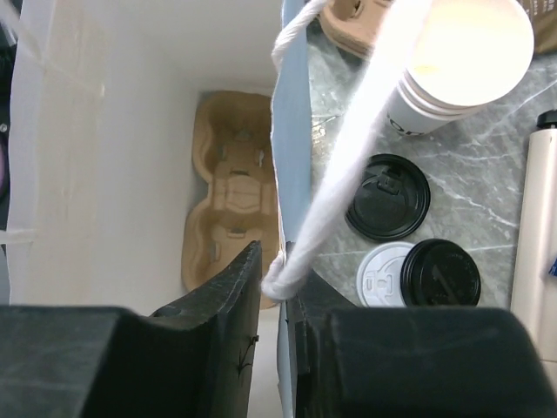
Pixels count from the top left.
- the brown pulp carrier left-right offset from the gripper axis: Left by 5.3 centimetres
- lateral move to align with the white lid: Right by 10.6 centimetres
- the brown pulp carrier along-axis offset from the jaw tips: 15.3 centimetres
